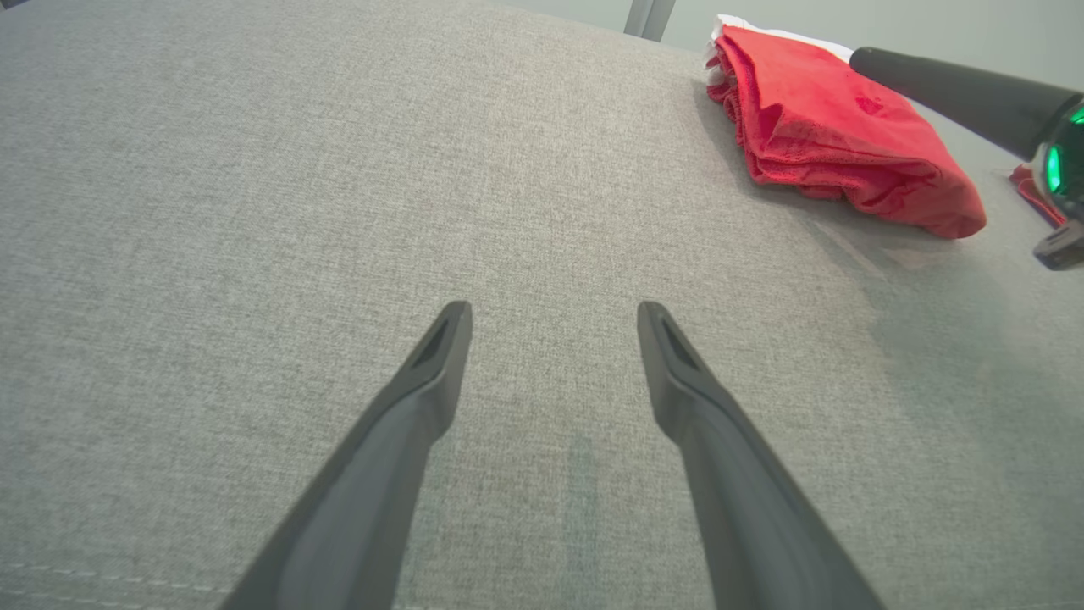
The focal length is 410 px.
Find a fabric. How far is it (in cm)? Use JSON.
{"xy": [837, 138], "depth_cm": 20.6}
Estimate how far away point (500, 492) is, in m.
0.13
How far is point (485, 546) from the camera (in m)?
0.12
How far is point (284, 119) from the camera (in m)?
0.20
